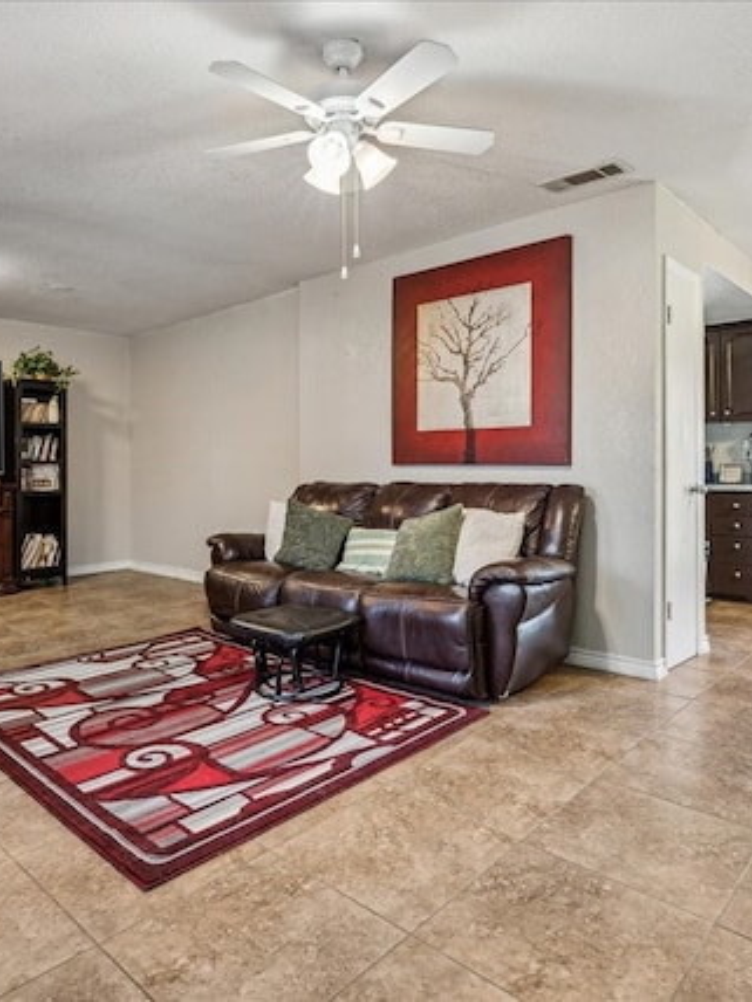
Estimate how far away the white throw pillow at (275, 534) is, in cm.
431.6
